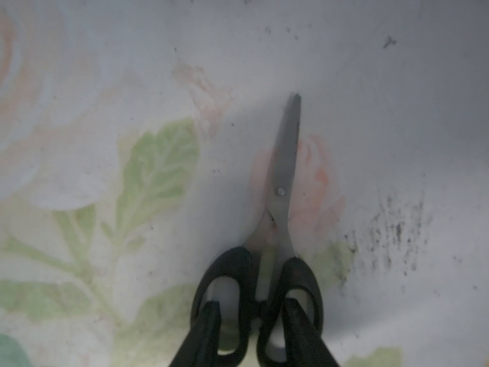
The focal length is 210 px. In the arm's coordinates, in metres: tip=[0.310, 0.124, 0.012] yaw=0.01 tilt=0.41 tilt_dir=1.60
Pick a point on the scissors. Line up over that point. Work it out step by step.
Scissors: pixel (236, 265)
Spot straight below the gripper: (245, 305)
Gap right in the picture ≈ -0.004 m
Gap up in the picture ≈ 0.021 m
Picture right, in the arm's axes = (cos(yaw), sin(yaw)) = (cos(0.01), sin(0.01)) = (1.000, 0.010)
Picture up, in the arm's axes = (-sin(yaw), cos(yaw)) = (-0.010, 1.000)
Move = gap right × picture right + gap up × picture up = -0.004 × (1.000, 0.010) + 0.021 × (-0.010, 1.000) = (-0.004, 0.021) m
Target = tip + move = (0.310, 0.124) + (-0.004, 0.021) = (0.306, 0.145) m
Distance to move = √((-0.004)² + 0.021²) = 0.021 m
Lined up before moving (within 0.02 m)? 0.021 ≥ 0.02, so no
